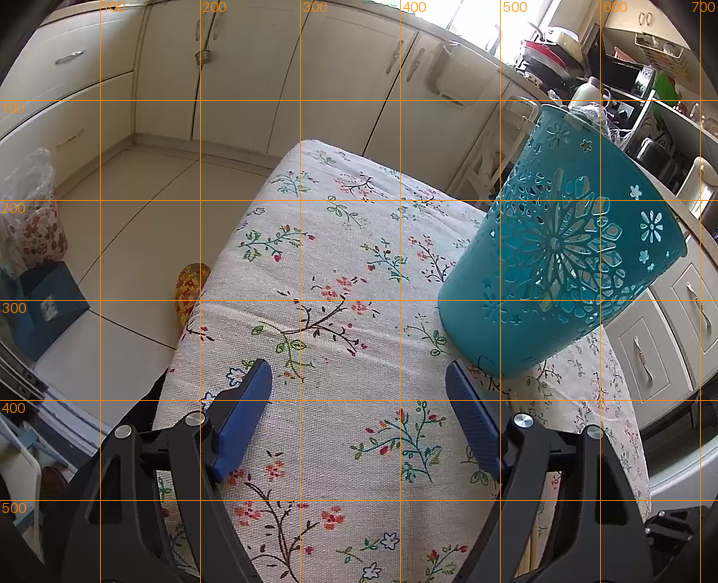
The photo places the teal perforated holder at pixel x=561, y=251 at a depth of 0.11 m.
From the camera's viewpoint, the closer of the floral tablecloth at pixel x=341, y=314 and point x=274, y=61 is the floral tablecloth at pixel x=341, y=314.
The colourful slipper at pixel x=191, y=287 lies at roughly 0.49 m from the camera.
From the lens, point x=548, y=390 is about 0.19 m away.
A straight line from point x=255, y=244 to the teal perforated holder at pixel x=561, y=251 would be 0.18 m long.
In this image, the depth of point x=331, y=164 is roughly 0.28 m.
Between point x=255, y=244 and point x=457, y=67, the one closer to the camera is point x=255, y=244.
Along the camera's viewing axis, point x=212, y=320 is 0.13 m out.
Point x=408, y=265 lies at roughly 0.22 m from the camera.
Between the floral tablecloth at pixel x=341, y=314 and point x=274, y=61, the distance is 1.01 m.
